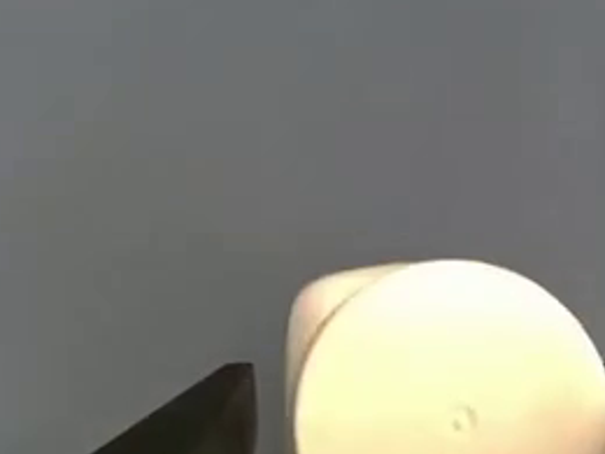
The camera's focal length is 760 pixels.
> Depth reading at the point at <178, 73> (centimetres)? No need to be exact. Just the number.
19
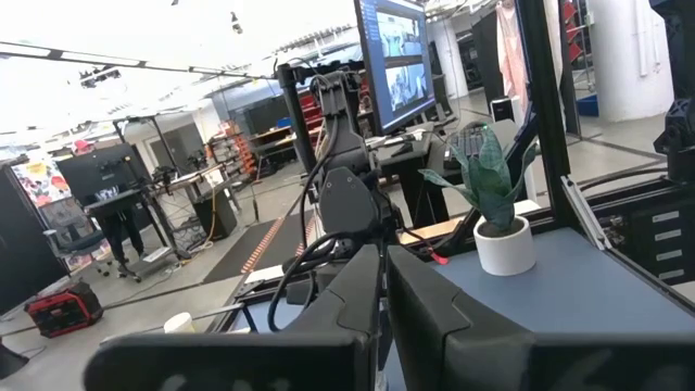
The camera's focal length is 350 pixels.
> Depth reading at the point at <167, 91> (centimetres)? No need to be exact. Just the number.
462
